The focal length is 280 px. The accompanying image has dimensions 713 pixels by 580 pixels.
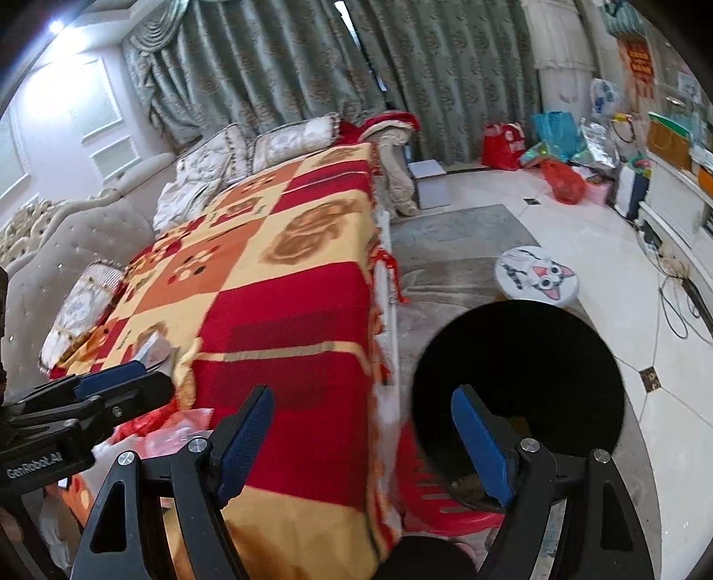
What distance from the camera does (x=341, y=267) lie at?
348 millimetres

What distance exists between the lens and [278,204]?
0.616m

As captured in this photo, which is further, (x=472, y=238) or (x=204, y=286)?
(x=472, y=238)

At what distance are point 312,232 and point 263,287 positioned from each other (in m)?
0.135

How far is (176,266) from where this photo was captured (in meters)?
0.584

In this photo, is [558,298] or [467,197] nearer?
[558,298]

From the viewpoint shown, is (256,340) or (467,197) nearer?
(256,340)

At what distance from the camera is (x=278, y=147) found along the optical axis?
4.714ft

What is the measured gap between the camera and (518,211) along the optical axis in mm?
1176

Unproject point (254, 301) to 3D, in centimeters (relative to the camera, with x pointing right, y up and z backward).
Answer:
(-14.1, 2.1, -35.4)

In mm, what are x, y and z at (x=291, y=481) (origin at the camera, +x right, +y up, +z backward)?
(-51, -125, -180)

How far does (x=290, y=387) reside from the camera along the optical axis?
0.794ft

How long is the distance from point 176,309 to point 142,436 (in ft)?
0.933

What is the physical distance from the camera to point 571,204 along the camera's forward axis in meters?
1.120

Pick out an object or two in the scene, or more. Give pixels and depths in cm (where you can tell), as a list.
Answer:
- red plastic stool (437, 499)
- beige rag (468, 482)
- black bin (445, 333): 25.7 cm
- small round cat-face stool (534, 272): 66.3 cm
- yellow sponge (517, 421)

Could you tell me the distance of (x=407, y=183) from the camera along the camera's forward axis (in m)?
1.262

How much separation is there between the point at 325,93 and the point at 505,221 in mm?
1386

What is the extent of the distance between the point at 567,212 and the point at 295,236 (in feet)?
4.734
